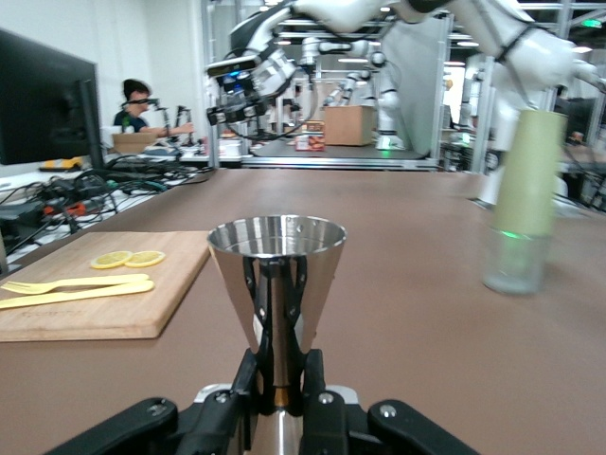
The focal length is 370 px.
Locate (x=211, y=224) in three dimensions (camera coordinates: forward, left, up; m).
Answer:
(0.812, 0.209, 0.016)

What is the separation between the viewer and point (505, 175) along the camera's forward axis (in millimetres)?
476

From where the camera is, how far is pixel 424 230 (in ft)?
2.567

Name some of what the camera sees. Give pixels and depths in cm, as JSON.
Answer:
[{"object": "steel jigger", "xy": [276, 276], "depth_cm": 10.3}]

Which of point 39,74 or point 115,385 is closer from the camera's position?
point 115,385

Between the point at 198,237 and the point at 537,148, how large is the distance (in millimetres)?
536

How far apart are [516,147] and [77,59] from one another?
1325 millimetres

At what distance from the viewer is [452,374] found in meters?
0.335

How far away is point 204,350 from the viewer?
367 mm

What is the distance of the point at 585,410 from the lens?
0.295 m

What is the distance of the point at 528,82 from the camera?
878 millimetres

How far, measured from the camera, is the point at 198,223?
82.0 centimetres

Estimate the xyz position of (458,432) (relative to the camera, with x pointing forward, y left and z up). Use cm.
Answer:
(27.3, -11.4, -15.1)

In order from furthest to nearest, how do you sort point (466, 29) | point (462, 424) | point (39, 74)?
point (39, 74), point (466, 29), point (462, 424)

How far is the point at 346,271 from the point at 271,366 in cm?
45.2

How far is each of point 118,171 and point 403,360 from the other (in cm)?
135.5

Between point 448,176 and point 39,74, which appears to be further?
point 448,176

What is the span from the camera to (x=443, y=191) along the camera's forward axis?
123.1cm
